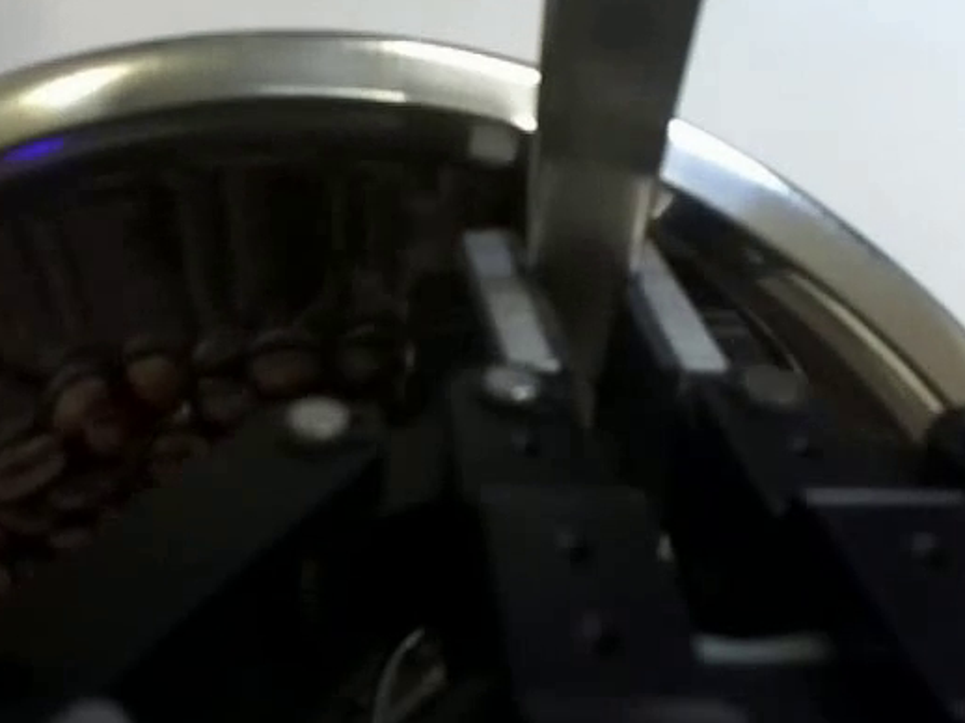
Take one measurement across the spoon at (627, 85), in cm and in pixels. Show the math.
Actual span ≈ 1.4 cm
Edges: (542, 70), (679, 95)
Span in the image = √((679 - 542)² + (95 - 70)²) = 139 px
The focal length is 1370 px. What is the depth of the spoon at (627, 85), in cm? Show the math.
Depth = focal length · actual span / span in the image = 1370 · 1.4 / 139 = 13.8 cm
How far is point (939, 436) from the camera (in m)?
0.124
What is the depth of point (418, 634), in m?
0.125
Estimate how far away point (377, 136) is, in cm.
17.9
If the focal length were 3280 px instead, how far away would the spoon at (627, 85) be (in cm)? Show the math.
Depth = focal length · actual span / span in the image = 3280 · 1.4 / 139 = 33.0 cm
